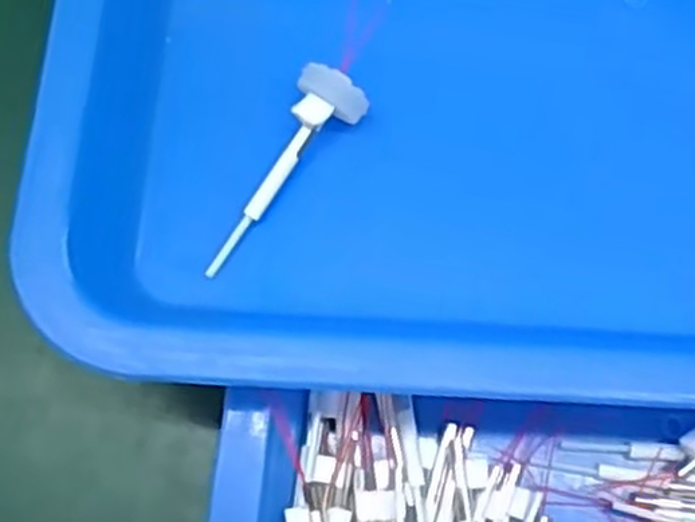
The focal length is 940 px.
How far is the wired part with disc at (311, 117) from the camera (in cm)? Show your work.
Endpoints: (316, 62), (211, 278)
True size ≈ 6.8 cm
Size in the image = √((316 - 211)² + (278 - 62)²) = 240 px
Depth = focal length · true size / size in the image = 940 · 6.8 / 240 = 26.6 cm
